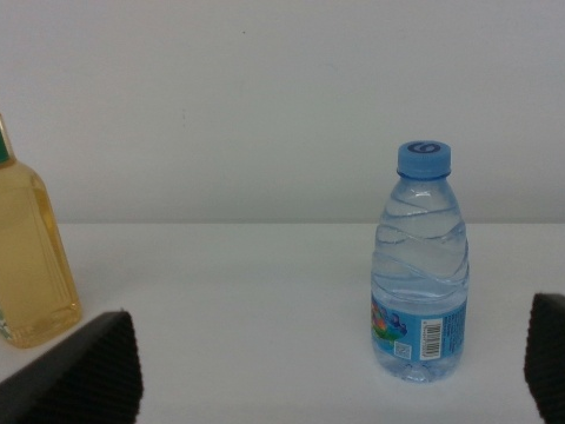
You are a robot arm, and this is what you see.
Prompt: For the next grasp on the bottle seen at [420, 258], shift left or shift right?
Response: right

